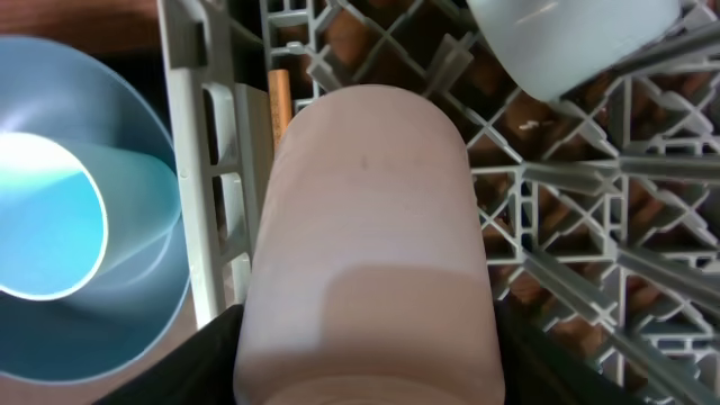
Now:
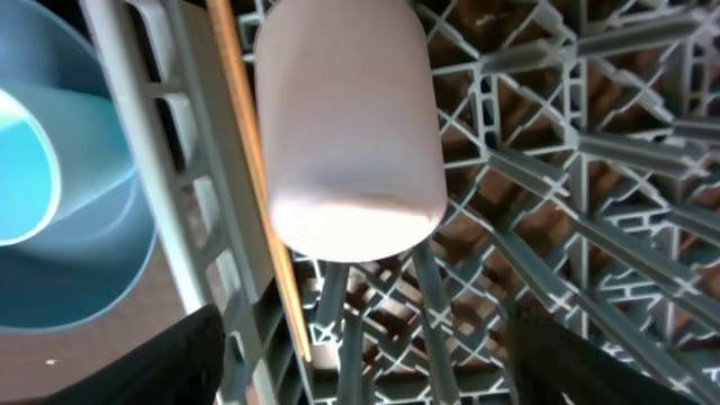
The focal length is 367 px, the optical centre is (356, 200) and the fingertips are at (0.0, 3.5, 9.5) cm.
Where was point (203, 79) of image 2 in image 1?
[255, 159]
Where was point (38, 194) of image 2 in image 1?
[85, 250]
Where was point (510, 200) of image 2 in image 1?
[541, 301]
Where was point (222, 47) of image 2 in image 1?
[276, 128]
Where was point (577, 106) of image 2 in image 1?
[617, 218]
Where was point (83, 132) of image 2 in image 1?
[136, 192]
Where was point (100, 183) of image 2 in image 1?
[143, 239]
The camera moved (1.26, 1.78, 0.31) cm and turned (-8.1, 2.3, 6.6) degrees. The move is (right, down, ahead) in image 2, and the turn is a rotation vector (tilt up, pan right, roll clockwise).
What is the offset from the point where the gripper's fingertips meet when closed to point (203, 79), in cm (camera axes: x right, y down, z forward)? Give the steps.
Same point in image 1: (255, 159)
Lens distortion: small
Corrected for the turn = (255, 159) rotated by (8.1, -2.3, -6.6) degrees = (229, 118)
Parallax in y = 118 − 79 = 39 px
Pixels from centre = 118 − 200 = -82 px
Depth = (focal length × move down − pixels from centre × move ahead) ÷ parallax = (367 × 1.78 − (-82) × 0.31) ÷ 39 = (653.26 − (-25.42)) ÷ 39 = 678.68 ÷ 39 = 17.4 cm
Right of the camera ≈ -7.4 cm
Down from the camera ≈ -5.8 cm
From the fingertips = (right, down, depth) − fingertips = (-7.4, -5.8, 17.4) − (0.0, 3.5, 9.5) = (-7.4, -9.3, 7.9) cm
Is that point where the fingertips would close? no
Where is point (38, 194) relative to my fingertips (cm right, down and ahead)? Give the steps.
Same point in image 1: (85, 250)
Lens distortion: small
Corrected for the turn = (85, 250) rotated by (8.1, -2.3, -6.6) degrees = (71, 231)
Parallax in y = 231 − 194 = 37 px
Pixels from centre = 231 − 200 = 31 px
Depth = (focal length × move down − pixels from centre × move ahead) ÷ parallax = (367 × 1.78 − 31 × 0.31) ÷ 37 = (653.26 − 9.61) ÷ 37 = 643.65 ÷ 37 = 17.4 cm
Right of the camera ≈ -15.3 cm
Down from the camera ≈ -0.3 cm
From the fingertips = (right, down, depth) − fingertips = (-15.3, -0.3, 17.4) − (0.0, 3.5, 9.5) = (-15.3, -3.8, 7.9) cm
Is that point where the fingertips would close? no
